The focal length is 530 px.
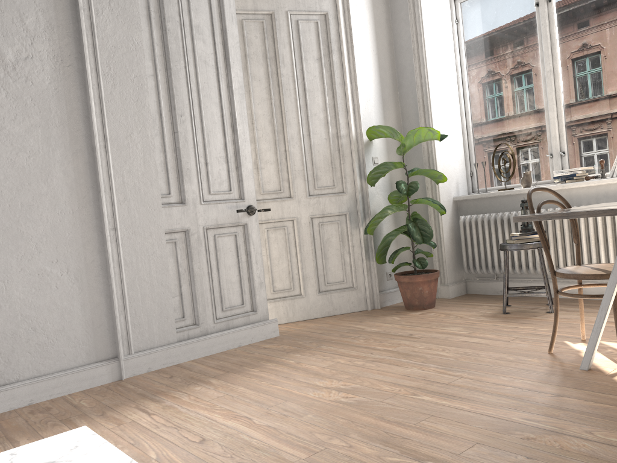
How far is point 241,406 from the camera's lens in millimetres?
2602

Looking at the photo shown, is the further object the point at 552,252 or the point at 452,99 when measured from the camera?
the point at 452,99

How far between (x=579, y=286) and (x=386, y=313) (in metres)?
1.82

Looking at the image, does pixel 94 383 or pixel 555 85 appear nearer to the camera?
pixel 94 383

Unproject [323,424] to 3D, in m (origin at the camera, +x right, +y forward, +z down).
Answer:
(0.06, 2.27, 0.80)

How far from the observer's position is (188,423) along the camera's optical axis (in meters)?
2.45

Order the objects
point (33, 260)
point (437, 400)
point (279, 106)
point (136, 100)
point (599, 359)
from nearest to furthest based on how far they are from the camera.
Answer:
point (437, 400) < point (599, 359) < point (33, 260) < point (136, 100) < point (279, 106)

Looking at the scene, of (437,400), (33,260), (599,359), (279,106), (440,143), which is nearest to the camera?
(437,400)

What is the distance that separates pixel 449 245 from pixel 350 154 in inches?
50.7

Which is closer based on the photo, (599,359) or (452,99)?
(599,359)

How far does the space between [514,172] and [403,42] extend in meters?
1.63

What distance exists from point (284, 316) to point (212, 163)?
4.89ft

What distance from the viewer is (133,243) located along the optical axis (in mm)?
3452

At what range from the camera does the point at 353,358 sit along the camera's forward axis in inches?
128

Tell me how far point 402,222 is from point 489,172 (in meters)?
0.95

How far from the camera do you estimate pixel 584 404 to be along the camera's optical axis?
7.19ft

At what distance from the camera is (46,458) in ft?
3.99

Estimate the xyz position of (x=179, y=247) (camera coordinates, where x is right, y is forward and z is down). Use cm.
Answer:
(-89, 370, 8)

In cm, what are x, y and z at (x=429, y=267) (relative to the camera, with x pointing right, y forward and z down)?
(117, 514, 31)

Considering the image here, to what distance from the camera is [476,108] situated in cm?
515

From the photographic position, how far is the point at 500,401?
7.61 ft

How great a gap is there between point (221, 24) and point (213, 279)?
1899mm

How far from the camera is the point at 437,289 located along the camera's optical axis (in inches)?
182
